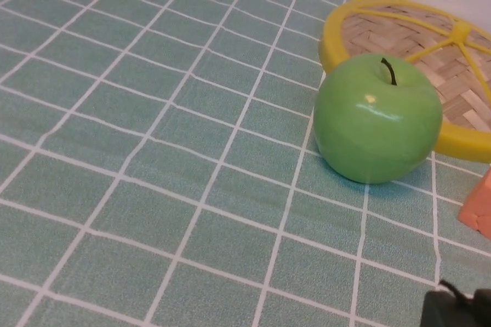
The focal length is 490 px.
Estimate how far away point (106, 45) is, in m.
0.360
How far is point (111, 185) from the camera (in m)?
0.274
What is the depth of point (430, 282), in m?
0.287
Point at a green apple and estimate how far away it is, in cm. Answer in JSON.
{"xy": [378, 111], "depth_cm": 28.4}
